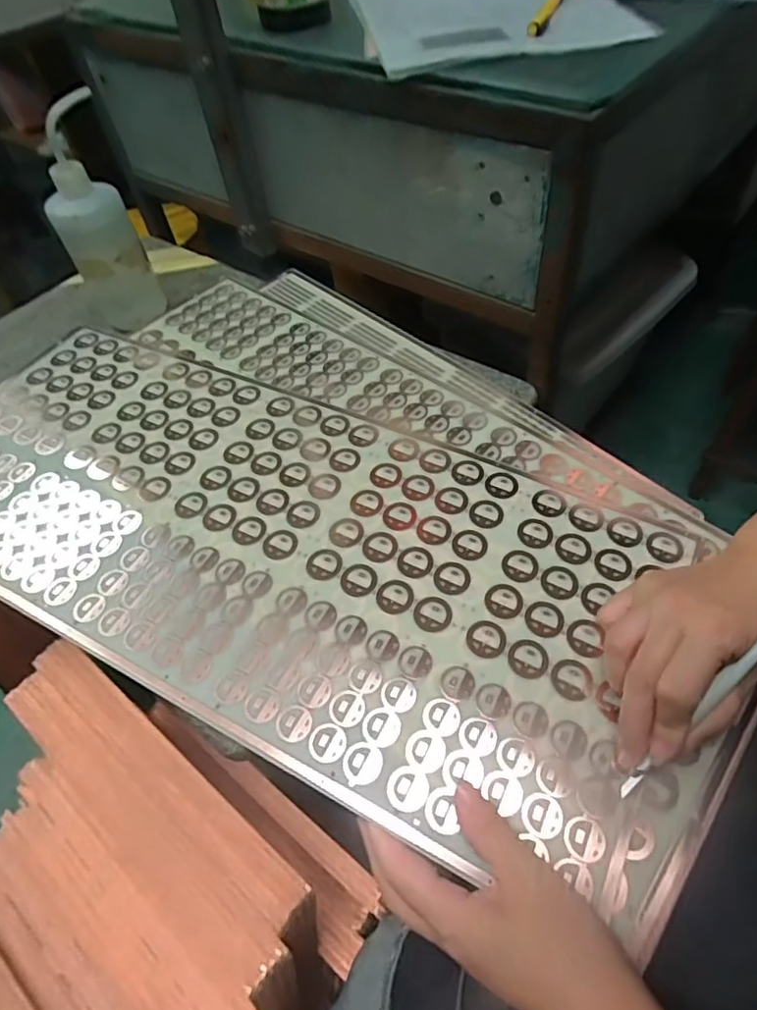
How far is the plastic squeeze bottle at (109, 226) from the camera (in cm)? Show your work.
Opposite edges: (52, 105), (134, 330)
Physical size ≈ 25.0 cm
Apparent size = sqrt((134 - 52)^2 + (330 - 105)^2) = 239 px
Focal length ≈ 580 px
Distance = focal length * physical size / apparent size = 580 * 25.0 / 239 = 60.7 cm
